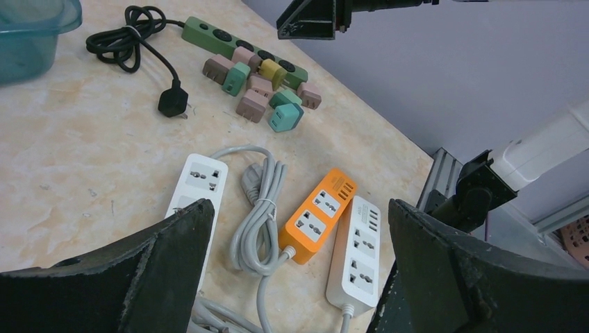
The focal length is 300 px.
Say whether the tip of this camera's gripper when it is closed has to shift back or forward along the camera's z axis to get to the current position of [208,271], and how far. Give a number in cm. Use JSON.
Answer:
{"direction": "forward", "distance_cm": 15.1}

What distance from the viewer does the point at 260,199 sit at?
1.128 ft

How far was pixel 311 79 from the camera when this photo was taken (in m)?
0.686

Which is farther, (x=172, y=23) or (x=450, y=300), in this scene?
(x=172, y=23)

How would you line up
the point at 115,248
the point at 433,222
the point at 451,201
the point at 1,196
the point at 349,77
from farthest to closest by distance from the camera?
1. the point at 349,77
2. the point at 451,201
3. the point at 1,196
4. the point at 433,222
5. the point at 115,248

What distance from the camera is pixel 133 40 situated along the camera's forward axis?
0.440m

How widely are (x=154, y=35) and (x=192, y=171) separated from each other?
0.322 m

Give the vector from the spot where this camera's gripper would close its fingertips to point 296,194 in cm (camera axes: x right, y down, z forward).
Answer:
(-0.4, 2.1, 27.8)

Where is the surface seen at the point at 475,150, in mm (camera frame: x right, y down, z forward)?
(436, -40, 738)

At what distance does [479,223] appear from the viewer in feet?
1.477

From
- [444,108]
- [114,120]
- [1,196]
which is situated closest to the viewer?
[1,196]

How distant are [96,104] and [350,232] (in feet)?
1.160

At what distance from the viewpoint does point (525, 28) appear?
0.596 m

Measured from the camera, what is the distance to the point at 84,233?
26.9cm

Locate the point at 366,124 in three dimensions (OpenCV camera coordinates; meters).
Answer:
(0.149, -0.093, 0.667)

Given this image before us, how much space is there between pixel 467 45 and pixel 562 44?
0.544ft

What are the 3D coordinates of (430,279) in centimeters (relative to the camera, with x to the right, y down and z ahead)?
(4.5, 3.8, 10.1)

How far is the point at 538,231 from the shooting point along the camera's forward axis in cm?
72.3

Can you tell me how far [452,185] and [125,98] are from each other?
2.145 feet

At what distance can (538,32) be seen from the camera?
58.8cm

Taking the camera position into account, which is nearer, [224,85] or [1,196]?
[1,196]

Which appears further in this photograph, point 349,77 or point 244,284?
point 349,77

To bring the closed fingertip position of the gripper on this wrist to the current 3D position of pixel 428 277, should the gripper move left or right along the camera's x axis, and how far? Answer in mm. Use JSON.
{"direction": "right", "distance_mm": 44}

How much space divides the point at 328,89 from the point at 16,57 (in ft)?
1.734

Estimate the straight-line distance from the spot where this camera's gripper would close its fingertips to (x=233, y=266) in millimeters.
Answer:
200

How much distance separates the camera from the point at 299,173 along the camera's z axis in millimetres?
459

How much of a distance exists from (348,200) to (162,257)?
0.350m
